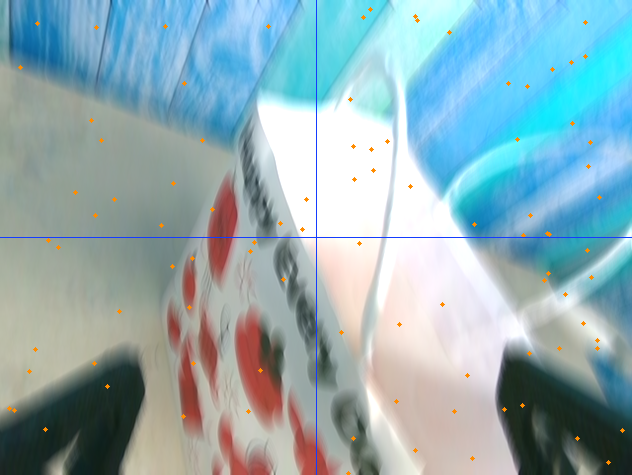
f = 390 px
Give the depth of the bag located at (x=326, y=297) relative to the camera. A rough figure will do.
approximately 15 cm

